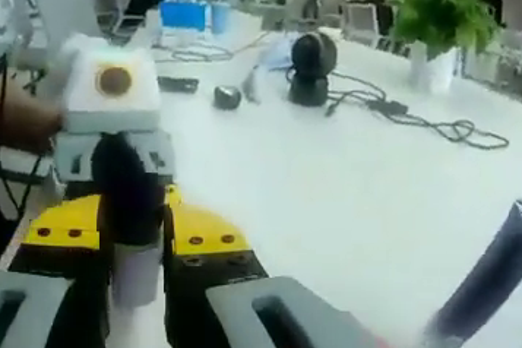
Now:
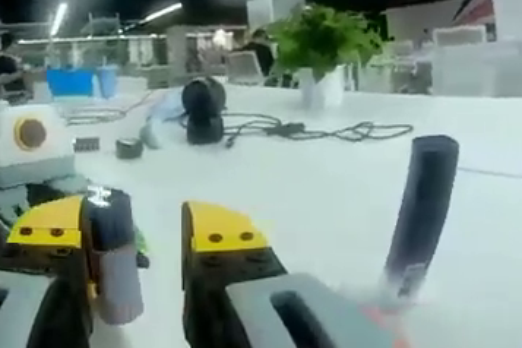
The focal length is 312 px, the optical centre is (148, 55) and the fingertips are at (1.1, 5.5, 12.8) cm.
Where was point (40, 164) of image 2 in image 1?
[118, 114]
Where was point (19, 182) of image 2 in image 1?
[94, 129]
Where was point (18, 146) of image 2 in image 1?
[98, 93]
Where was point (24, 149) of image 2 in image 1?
[104, 97]
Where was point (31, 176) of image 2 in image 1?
[107, 125]
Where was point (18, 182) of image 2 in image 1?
[93, 129]
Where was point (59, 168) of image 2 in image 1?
[137, 121]
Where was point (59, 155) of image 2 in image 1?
[140, 108]
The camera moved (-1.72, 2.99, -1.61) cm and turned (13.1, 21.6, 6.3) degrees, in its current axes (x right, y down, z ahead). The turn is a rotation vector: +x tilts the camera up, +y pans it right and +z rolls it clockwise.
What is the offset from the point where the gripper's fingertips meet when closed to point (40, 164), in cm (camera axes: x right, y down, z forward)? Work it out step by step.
Match in image 1: (118, 114)
Lens distortion: too large to triangulate
Depth ≈ 23.3 cm
Right of the camera ≈ -8.8 cm
Down from the camera ≈ 8.9 cm
Offset = (right, down, depth) − fingertips = (-8.8, 8.9, 23.3) − (1.1, 5.5, 12.8) = (-9.9, 3.4, 10.5) cm
Between the fingers? no
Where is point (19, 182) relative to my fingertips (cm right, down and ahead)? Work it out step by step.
Match in image 1: (94, 129)
Lens distortion: too large to triangulate
Depth ≈ 22.2 cm
Right of the camera ≈ -10.4 cm
Down from the camera ≈ 10.2 cm
Offset = (right, down, depth) − fingertips = (-10.4, 10.2, 22.2) − (1.1, 5.5, 12.8) = (-11.5, 4.7, 9.4) cm
Between the fingers? no
